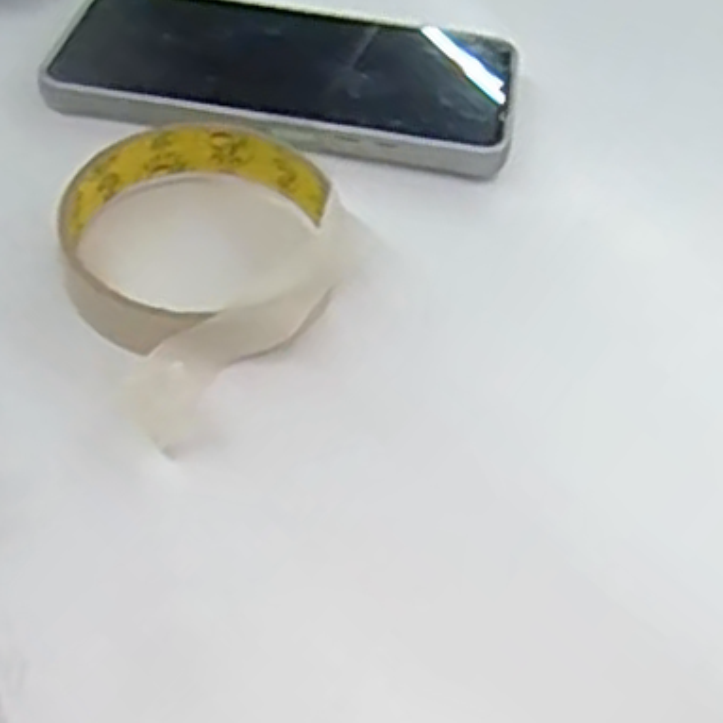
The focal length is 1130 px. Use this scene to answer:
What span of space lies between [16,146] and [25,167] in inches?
0.42

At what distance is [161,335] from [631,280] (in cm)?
24.1

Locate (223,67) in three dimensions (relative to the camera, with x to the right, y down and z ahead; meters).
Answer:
(-0.050, -0.106, 0.405)

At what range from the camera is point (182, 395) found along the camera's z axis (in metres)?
0.31

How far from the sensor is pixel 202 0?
0.44 m

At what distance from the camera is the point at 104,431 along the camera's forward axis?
0.978 ft

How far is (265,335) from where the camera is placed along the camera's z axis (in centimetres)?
31.6

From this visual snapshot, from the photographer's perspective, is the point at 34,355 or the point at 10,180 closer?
the point at 34,355

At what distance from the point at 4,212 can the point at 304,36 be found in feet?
0.46

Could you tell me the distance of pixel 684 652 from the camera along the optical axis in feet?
1.41

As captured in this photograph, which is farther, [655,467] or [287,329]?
[655,467]

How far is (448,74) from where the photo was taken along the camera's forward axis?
0.41m

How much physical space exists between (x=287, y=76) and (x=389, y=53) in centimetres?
4.0

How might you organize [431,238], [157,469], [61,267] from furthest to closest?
[431,238], [61,267], [157,469]

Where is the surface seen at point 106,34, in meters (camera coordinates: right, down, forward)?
(-0.093, -0.119, 0.410)

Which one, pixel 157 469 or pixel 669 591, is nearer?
pixel 157 469

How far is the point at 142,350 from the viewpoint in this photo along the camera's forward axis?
311mm

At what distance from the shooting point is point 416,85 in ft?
1.32

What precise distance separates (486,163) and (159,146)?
112 mm

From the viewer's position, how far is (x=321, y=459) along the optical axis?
0.35 metres

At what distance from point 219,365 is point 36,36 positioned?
18.3 centimetres

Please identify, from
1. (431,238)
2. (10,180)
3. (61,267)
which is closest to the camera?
(61,267)

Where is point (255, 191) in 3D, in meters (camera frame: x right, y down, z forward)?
(-0.034, -0.056, 0.369)
